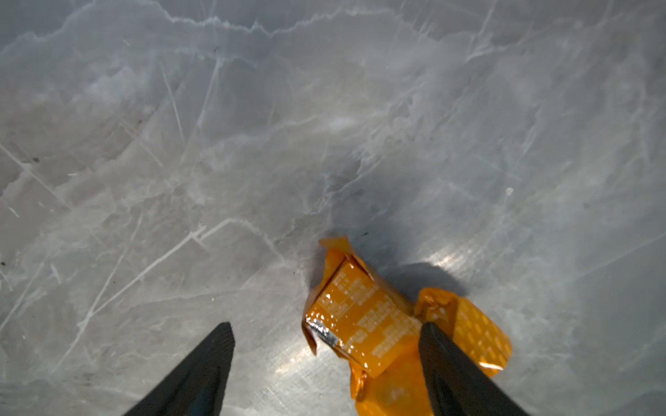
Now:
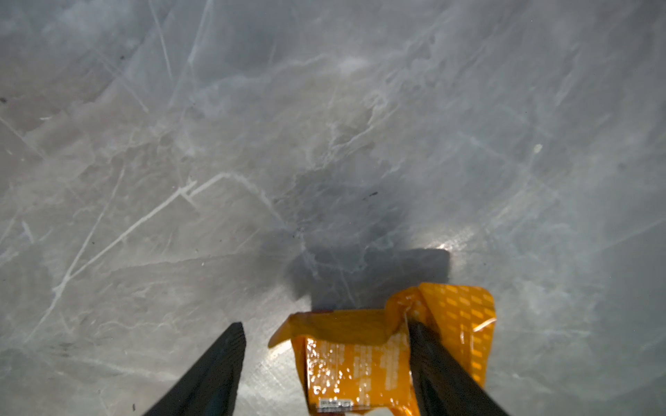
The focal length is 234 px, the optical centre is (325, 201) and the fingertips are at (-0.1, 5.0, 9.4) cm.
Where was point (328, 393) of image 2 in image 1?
out of view
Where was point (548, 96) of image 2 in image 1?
[515, 146]
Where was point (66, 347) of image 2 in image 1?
[89, 377]
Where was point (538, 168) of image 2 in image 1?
[511, 208]
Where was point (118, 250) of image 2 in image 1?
[136, 288]
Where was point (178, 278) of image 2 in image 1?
[191, 312]
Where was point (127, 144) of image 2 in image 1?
[145, 195]
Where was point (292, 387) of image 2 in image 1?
[297, 411]
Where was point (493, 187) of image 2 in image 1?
[471, 225]
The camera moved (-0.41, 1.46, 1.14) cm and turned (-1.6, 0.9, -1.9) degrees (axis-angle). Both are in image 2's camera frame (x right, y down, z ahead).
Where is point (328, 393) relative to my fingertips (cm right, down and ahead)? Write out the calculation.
In image 1: out of view, so can't triangulate
Depth by eye ≈ 8.6 cm
Right of the camera ≈ 0.1 cm
Down from the camera ≈ 6.6 cm
Offset = (right, down, depth) - fingertips = (0.1, 6.6, 8.6) - (-0.1, 5.0, 9.4) = (0.2, 1.6, -0.8) cm
Is that point where the fingertips would close? maybe
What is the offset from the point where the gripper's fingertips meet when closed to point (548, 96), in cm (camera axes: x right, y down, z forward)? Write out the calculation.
In image 1: (515, 146)
Lens distortion: small
Without the rotation = (515, 146) rotated by (1.6, -0.9, 1.9) degrees = (512, 146)
Disparity in y = 146 - 96 = 50 px
Pixels from centre = 146 - 201 = -55 px
Depth = (focal length · move down - pixels from centre · move ahead) / disparity = (234 · 1.46 - (-55) · 1.14) / 50 = (341.64 - (-62.7)) / 50 = 404.34 / 50 = 8.1 cm
Right of the camera ≈ 7.8 cm
Down from the camera ≈ -3.4 cm
Offset = (right, down, depth) - fingertips = (7.8, -3.4, 8.1) - (-0.1, 5.0, 9.4) = (7.9, -8.4, -1.3) cm
Is that point where the fingertips would close? no
